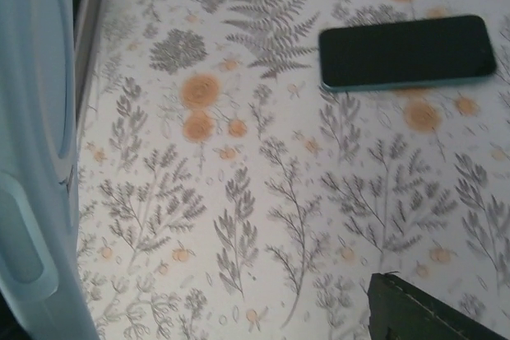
Q1. For a student exercise: find the displacement, in the gripper frame, from the fingertips to the phone near (433, 52).
A) left: 0.185 m, down: 0.034 m, forward: 0.265 m
B) left: 0.185 m, up: 0.034 m, forward: 0.265 m
C) right: 0.185 m, down: 0.034 m, forward: 0.265 m
D) right: 0.185 m, up: 0.034 m, forward: 0.265 m
A1. D

